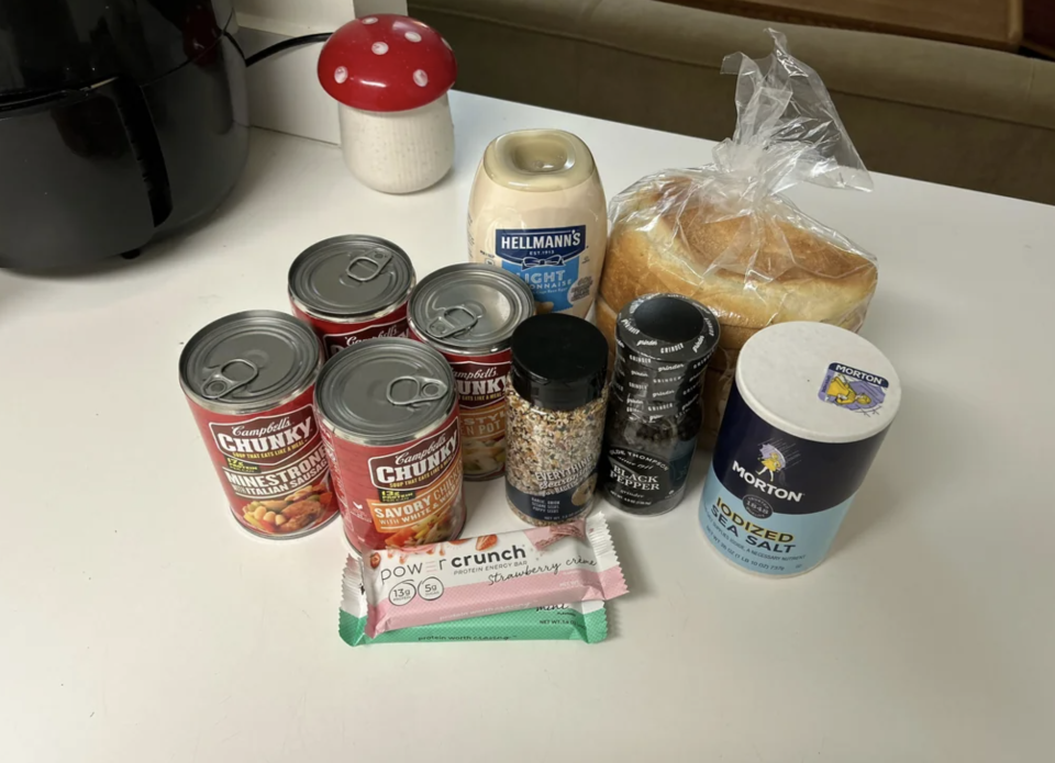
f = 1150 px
### Judging by the image, how wide do you think the hellmann's mayonnaise bottle seen at (x=541, y=217) is?
85 millimeters

### Hey, which is nearer the camera, the plastic bread bag seen at (x=745, y=224) or the morton salt container seen at (x=795, y=444)?
The morton salt container

### How much is the width of the plastic bread bag seen at (x=745, y=224)?
159 millimeters

### Can the hand, opened 30 millimeters, get around the protein bar wrapper seen at (x=484, y=575)?
No

### Width across the black pepper grinder seen at (x=656, y=400), please.
50 millimeters

### how wide the morton salt container seen at (x=795, y=444) is?
80 millimeters

